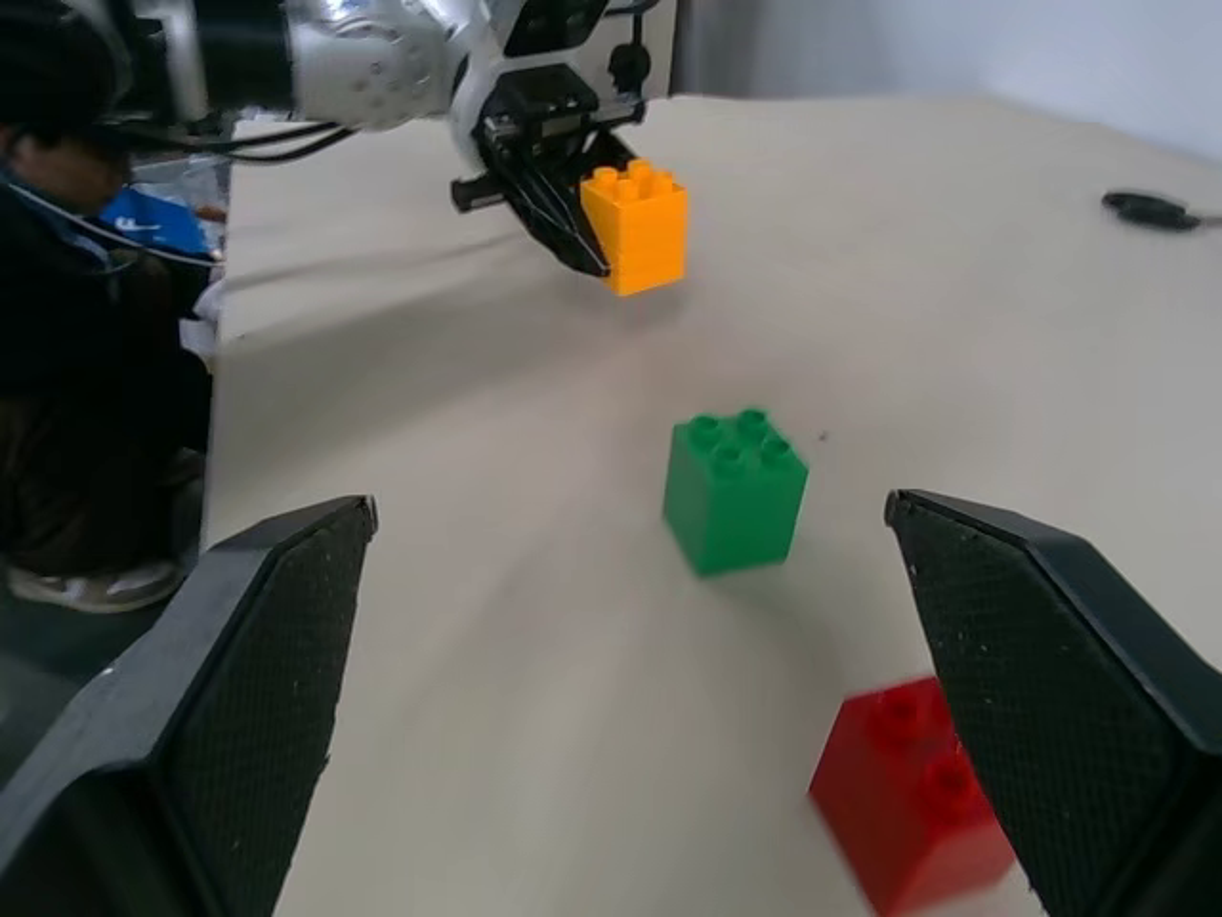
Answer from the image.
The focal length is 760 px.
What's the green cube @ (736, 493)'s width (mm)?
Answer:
42 millimeters
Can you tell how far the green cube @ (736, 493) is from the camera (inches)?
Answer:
Maybe 8.3 inches.
